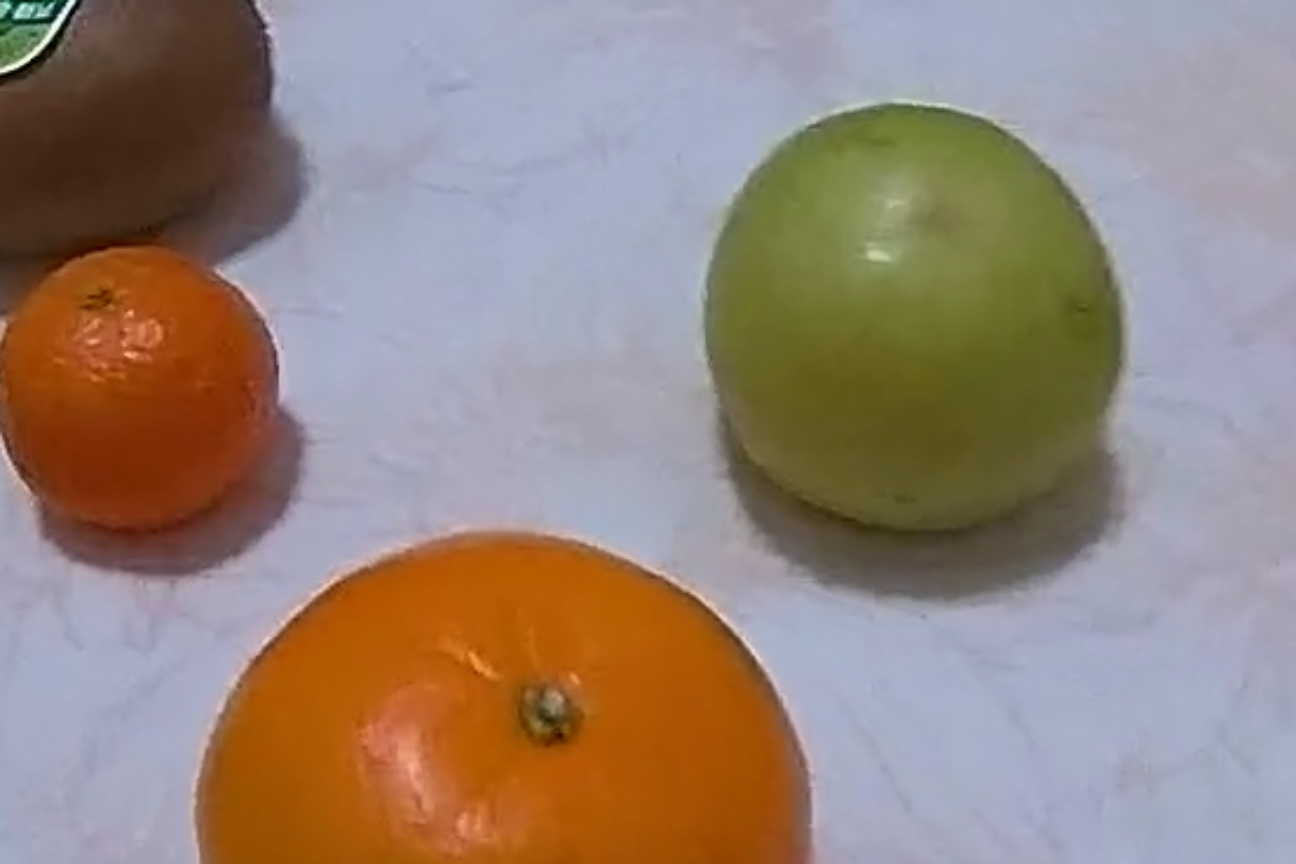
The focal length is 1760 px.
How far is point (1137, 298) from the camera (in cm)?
24.7
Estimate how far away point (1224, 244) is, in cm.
25.3
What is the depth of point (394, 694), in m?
0.16
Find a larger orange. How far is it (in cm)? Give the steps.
Location: (498, 811)
Edge pixels: (198, 824), (807, 824)
Apparent size = 807 - 198 = 609 px
True size ~ 5.7 cm
Distance from the camera = focal length * true size / apparent size = 1760 * 5.7 / 609 = 16.5 cm
